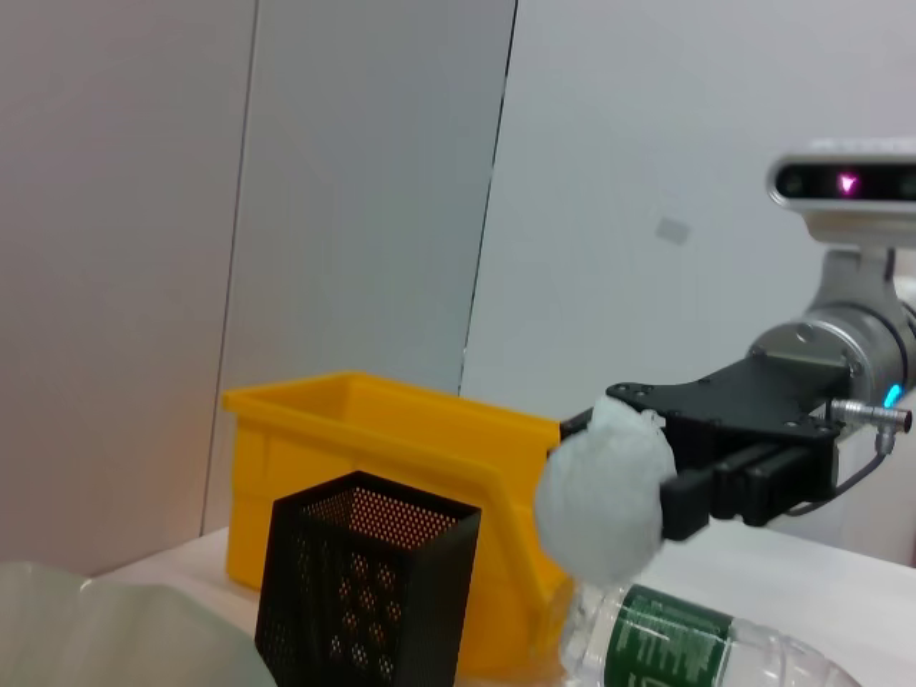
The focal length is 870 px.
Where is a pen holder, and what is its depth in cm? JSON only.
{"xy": [365, 587], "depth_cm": 36.0}
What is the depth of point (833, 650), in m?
0.58
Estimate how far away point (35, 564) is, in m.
0.41
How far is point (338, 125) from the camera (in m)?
0.67
